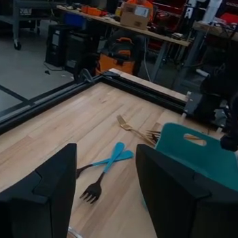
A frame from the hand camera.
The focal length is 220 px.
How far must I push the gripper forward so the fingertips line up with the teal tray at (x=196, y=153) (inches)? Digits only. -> 12.8
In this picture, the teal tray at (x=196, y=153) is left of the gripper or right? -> right
